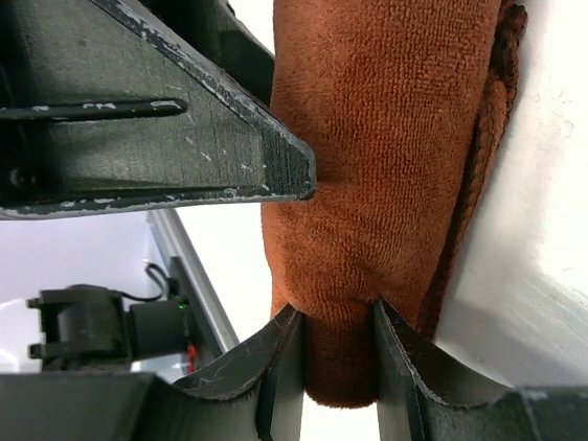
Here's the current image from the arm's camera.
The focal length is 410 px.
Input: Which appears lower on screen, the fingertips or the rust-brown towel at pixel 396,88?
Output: In the photo, the fingertips appear lower than the rust-brown towel at pixel 396,88.
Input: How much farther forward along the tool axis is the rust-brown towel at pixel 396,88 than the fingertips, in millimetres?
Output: About 23 millimetres along the axis.
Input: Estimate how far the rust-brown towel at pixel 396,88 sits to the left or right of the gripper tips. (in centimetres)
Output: It's 1.5 centimetres to the right.
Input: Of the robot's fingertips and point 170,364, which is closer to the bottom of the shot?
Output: Point 170,364 is nearer the bottom of the shot than the robot's fingertips.
